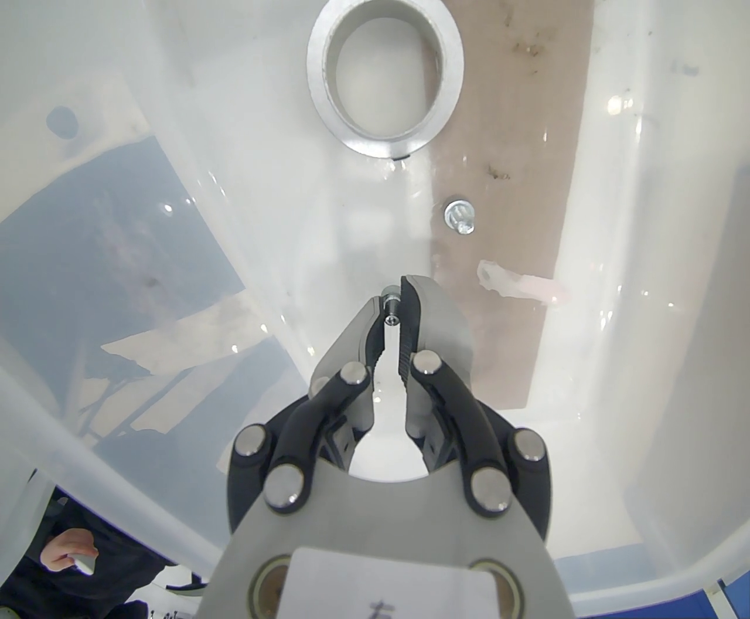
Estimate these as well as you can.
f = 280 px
Prompt: How wide is the flanged silver bolt, so I know how far to open the claw?
Response: approximately 0.013m

Prompt: For my depth test, please say which of the brown cardboard strip and the pale crumpled scrap is the farther object.
Response: the pale crumpled scrap

Prompt: I want to know how far the flanged silver bolt at (459, 216) is from the pale crumpled scrap at (521, 285).
Response: approximately 0.051m

